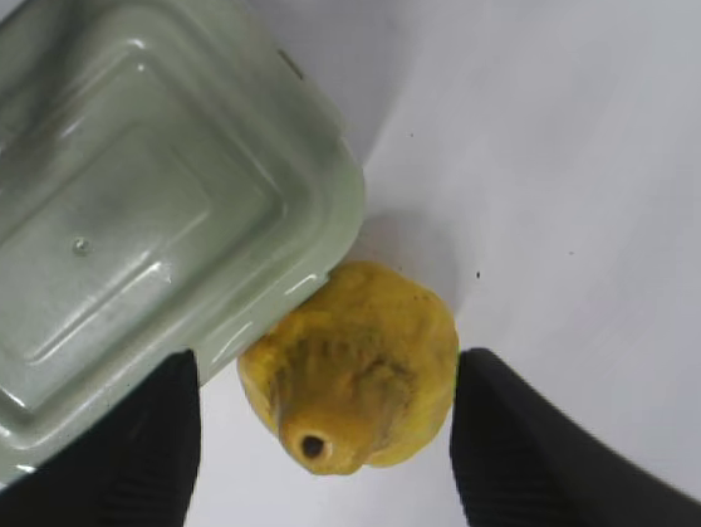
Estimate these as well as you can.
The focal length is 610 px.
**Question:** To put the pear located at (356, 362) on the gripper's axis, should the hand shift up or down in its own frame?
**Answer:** In the gripper frame, the vertical direction toward the pear located at (356, 362) is down.

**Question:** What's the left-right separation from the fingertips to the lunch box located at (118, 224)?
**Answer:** Roughly 5.8 centimetres left.

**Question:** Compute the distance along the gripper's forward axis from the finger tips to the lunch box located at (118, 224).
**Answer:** The lunch box located at (118, 224) is 6.7 centimetres ahead.

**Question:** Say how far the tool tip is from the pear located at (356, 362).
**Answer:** 6.5 centimetres from the fingertips.

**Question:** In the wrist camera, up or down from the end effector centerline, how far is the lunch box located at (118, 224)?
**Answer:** It's 1.0 centimetres up.

